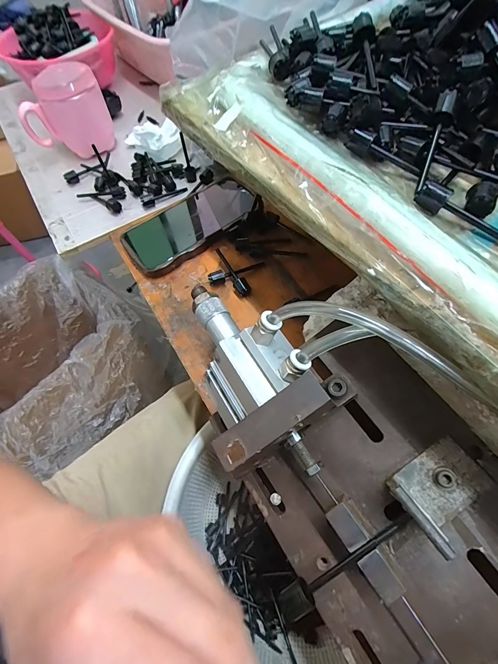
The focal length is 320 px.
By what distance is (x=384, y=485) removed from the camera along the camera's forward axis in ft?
0.679

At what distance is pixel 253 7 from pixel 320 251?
0.715 feet

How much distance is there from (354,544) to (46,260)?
79.9cm

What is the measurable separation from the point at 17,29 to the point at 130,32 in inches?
7.45

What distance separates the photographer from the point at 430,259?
157 mm

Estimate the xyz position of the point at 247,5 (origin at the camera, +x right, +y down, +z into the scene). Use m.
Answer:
(-0.002, -0.276, 0.267)

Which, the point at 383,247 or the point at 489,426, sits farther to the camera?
the point at 489,426

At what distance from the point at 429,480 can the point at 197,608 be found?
153 mm

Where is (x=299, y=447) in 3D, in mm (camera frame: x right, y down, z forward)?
(32, 73, 199)

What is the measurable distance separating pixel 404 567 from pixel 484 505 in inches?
2.39

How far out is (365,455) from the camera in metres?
0.216

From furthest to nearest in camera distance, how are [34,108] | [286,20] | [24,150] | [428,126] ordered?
[24,150] > [34,108] > [286,20] > [428,126]

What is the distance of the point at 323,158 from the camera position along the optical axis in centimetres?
19.6

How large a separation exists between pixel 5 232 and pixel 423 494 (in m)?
1.263

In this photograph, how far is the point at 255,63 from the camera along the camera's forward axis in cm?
26.3

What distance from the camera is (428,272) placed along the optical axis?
158mm

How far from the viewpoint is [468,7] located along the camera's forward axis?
0.223 meters

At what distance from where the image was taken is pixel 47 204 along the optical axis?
0.439m

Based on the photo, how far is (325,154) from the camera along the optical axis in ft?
0.653

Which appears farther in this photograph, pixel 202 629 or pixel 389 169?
pixel 389 169

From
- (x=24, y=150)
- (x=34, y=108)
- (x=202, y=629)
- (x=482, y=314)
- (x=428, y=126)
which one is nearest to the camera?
(x=202, y=629)

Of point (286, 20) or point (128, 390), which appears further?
point (128, 390)

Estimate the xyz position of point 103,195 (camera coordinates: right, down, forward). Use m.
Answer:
(-0.194, -0.182, 0.421)
